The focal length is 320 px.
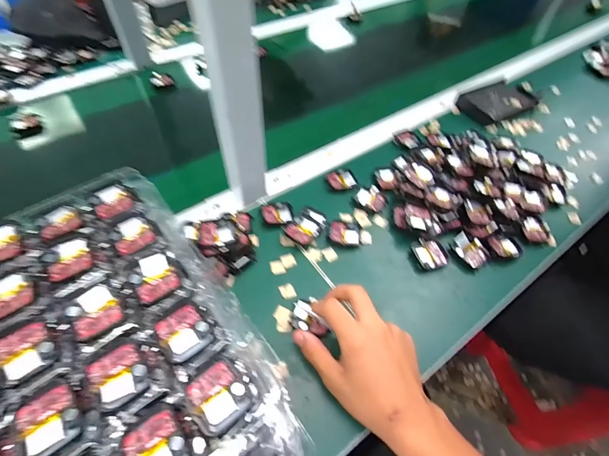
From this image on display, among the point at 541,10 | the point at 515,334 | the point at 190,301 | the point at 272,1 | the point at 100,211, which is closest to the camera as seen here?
the point at 190,301

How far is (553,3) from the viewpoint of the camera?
1.548m

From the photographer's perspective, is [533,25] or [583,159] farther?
[533,25]

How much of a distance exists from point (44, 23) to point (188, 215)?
618 millimetres

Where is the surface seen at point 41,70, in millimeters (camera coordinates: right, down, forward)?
(-518, -310, 635)

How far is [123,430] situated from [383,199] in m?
0.388

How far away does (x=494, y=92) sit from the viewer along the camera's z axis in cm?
64.4

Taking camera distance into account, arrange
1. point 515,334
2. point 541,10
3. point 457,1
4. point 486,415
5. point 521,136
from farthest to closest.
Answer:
point 541,10 → point 457,1 → point 486,415 → point 521,136 → point 515,334

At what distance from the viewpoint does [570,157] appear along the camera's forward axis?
54.1cm

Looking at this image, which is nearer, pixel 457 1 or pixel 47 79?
pixel 47 79

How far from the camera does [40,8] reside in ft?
2.186

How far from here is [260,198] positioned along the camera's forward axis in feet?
1.519

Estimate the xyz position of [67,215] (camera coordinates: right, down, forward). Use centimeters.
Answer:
(-22.9, -1.3, 31.1)

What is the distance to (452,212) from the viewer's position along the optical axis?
441 mm

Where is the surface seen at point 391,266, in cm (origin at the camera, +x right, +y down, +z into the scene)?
(11.2, 4.9, 41.7)

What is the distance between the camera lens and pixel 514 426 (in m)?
0.964

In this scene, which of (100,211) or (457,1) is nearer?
(100,211)

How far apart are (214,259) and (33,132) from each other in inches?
17.50

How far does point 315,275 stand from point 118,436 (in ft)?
0.806

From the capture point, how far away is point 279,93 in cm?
118.9

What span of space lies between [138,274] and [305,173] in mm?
301

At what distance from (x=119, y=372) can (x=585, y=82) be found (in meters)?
1.003

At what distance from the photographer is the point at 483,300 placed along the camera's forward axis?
15.45 inches
